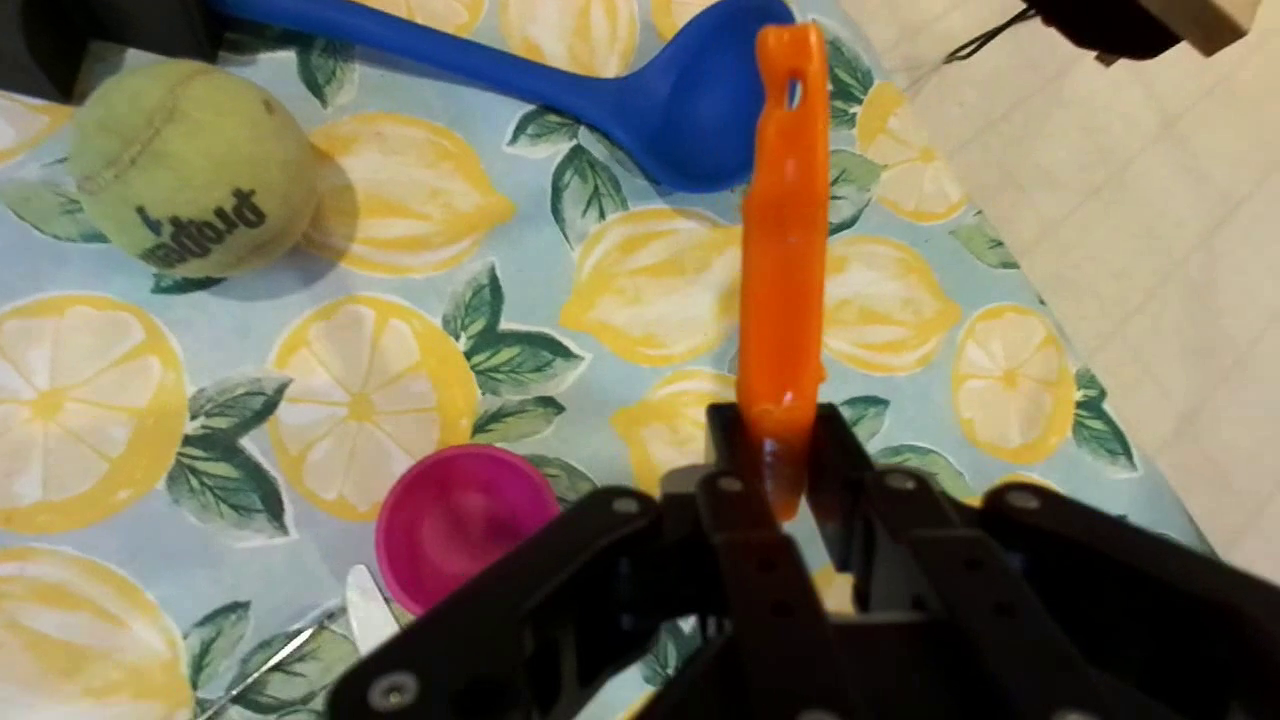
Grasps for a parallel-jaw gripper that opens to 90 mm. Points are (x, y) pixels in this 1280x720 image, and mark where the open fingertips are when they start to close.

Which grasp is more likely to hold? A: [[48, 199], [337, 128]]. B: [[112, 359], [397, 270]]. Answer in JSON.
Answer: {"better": "A", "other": "misses"}

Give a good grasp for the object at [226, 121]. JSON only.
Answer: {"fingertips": [[64, 245], [338, 131]]}

